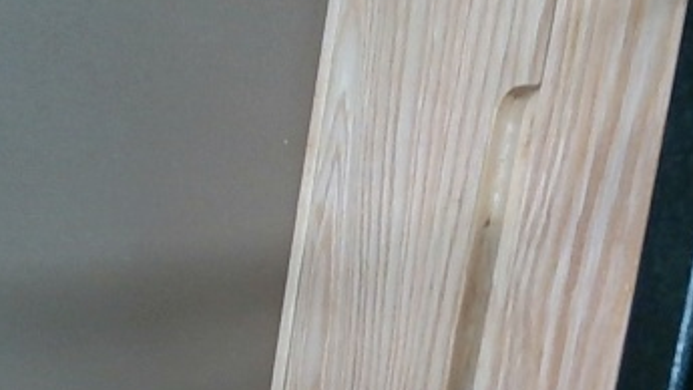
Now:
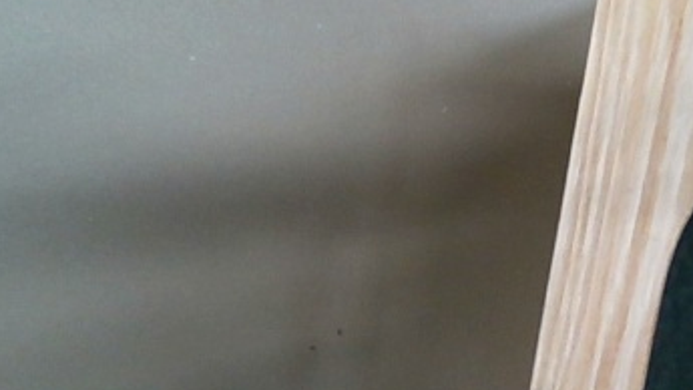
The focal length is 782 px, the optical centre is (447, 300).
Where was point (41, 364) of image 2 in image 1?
out of view
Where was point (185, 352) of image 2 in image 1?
out of view
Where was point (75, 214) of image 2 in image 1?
out of view
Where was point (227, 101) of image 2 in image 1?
out of view
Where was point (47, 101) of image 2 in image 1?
out of view
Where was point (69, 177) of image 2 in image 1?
out of view
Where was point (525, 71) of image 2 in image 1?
out of view
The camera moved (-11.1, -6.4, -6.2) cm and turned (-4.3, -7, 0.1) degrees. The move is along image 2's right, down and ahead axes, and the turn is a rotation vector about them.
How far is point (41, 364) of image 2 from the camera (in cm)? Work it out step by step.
Same point in image 1: out of view, so can't triangulate
Estimated depth ≈ 30.2 cm
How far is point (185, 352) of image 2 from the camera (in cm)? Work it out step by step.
Same point in image 1: out of view, so can't triangulate
Estimated depth ≈ 32.6 cm
